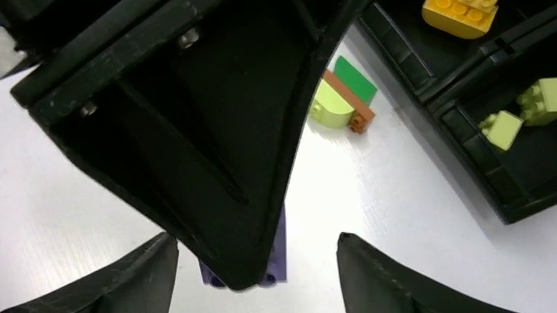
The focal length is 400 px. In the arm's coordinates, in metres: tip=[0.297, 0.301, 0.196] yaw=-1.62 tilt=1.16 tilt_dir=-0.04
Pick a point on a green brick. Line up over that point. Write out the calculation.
Green brick: pixel (346, 72)
Spot straight below the gripper: (255, 240)
Gap right in the picture ≈ 0.075 m
Gap up in the picture ≈ 0.176 m
Picture right, in the arm's axes = (cos(yaw), sin(yaw)) = (cos(-1.62), sin(-1.62)) = (-0.049, -0.999)
Picture up, in the arm's axes = (-sin(yaw), cos(yaw)) = (0.999, -0.049)
Move = gap right · picture right + gap up · picture up = 0.075 · (-0.049, -0.999) + 0.176 · (0.999, -0.049) = (0.172, -0.084) m
Target = tip + move = (0.297, 0.301) + (0.172, -0.084) = (0.469, 0.217) m
Length of the move = √(0.172² + (-0.084)²) = 0.191 m
Lined up before the move (within 0.02 m)? 0.191 ≥ 0.02, so no
